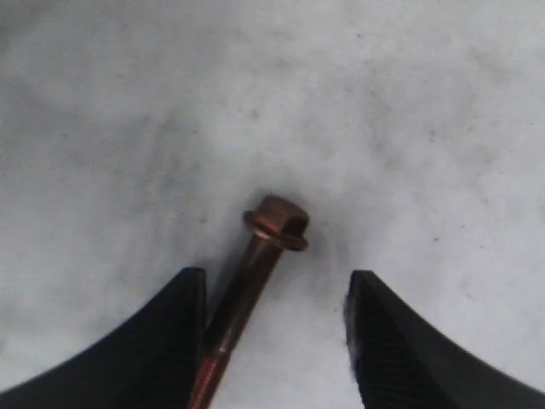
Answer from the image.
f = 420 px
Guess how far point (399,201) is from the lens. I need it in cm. Maybe 14.1 centimeters.
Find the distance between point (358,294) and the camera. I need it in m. 0.110 meters or so.
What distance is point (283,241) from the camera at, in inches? About 4.9 inches from the camera.
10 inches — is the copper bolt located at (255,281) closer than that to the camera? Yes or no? Yes
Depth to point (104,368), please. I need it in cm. Roughly 6.8 centimeters.
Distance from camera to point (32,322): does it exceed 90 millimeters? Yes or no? Yes
